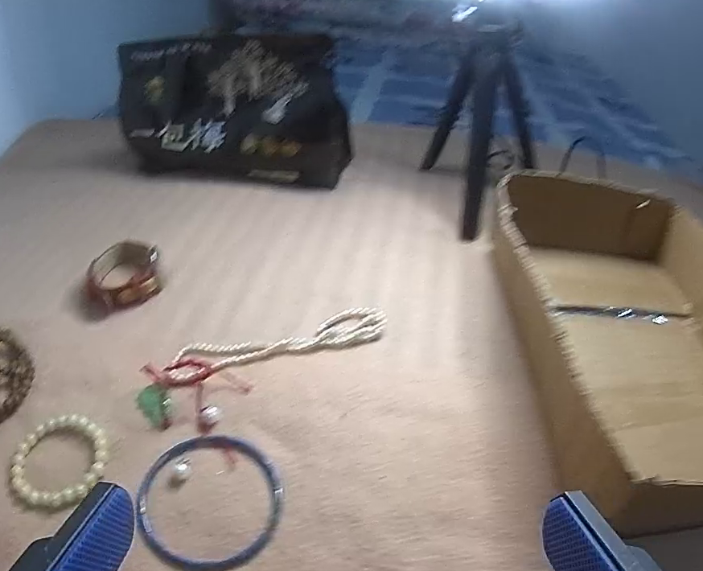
camera distance point [414, 238] minus point [540, 439] (mm) ... 153
point [151, 22] depth value (mm) ... 840
more remote of point [110, 345] and point [82, 211] ... point [82, 211]
farther target (point [334, 186], point [214, 503]) ... point [334, 186]
direct distance point [414, 238]–point [540, 439] (mm) ... 199
